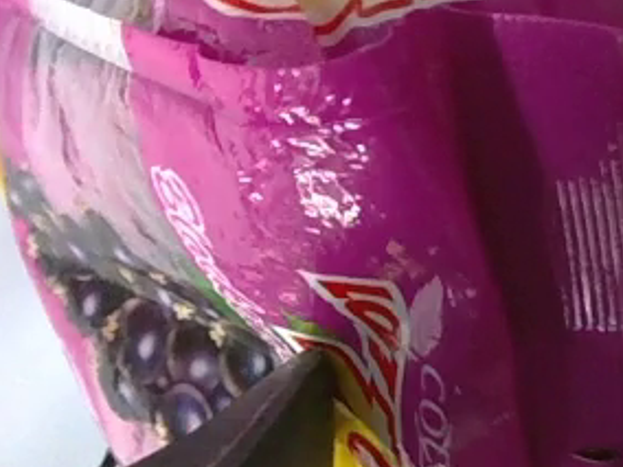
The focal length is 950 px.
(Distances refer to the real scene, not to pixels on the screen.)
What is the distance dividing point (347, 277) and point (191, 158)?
2.9 cm

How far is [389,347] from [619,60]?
4.4cm

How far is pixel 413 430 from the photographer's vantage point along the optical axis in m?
0.12

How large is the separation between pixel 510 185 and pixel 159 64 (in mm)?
50

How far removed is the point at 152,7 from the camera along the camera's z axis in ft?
0.43

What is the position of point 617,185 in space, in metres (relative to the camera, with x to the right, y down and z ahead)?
(0.036, -0.006, 0.107)

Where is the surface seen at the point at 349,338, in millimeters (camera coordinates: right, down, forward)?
(5, 13, 122)

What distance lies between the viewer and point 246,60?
11.7 centimetres

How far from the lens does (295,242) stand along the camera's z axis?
0.391ft

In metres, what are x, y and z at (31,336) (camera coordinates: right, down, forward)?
(-0.188, 0.072, 0.698)

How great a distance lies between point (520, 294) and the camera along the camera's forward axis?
0.12m

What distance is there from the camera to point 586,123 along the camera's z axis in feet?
0.34

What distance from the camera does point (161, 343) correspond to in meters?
0.18

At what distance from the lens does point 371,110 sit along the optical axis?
0.11 metres

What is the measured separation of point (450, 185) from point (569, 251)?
0.66 inches

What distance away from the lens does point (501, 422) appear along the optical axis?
11.6 centimetres

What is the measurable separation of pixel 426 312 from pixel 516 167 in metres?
0.02
